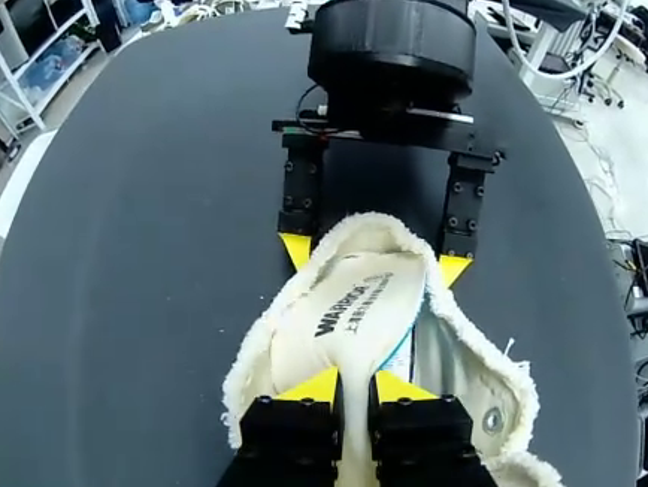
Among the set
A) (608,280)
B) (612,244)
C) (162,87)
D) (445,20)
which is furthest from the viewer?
(612,244)

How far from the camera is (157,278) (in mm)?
218

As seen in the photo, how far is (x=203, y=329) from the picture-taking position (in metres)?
0.199

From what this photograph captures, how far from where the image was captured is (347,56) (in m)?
0.091

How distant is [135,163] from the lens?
0.278 m

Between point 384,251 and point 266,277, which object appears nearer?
point 384,251

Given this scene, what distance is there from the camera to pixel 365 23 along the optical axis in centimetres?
8.6

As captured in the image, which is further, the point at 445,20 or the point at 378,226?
the point at 378,226

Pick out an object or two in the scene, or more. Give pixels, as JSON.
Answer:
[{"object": "insole", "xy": [359, 305]}]

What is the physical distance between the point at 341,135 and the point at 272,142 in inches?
4.71

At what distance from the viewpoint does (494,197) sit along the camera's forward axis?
9.21 inches

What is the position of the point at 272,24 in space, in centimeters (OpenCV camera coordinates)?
(-8.9, -33.9, 40.1)

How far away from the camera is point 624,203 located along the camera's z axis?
3.703 feet

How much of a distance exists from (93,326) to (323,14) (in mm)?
265

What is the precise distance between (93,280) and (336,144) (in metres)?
0.247

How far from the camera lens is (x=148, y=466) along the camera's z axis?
15.4cm

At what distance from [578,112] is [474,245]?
194.9 centimetres

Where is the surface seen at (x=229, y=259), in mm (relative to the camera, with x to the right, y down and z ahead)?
(-69, 11, 222)
